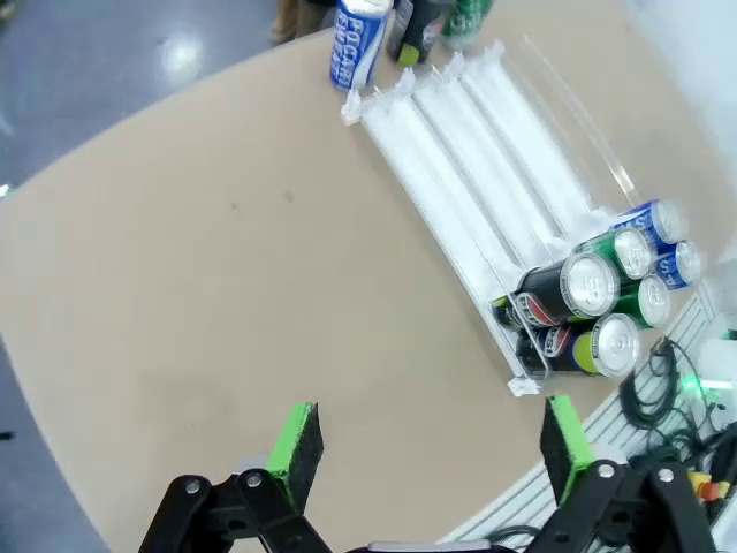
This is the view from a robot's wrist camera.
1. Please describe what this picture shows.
The picture shows a robotic gripper over a tan table on which a clear can dispenser holds black, green and blue drink cans, with further cans standing beyond it.
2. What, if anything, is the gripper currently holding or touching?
Nothing; the gripper is empty.
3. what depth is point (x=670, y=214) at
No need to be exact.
36 cm
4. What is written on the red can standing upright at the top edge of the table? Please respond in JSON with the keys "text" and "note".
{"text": "POCARI", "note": "The upright can with this lettering is blue and white, not red."}
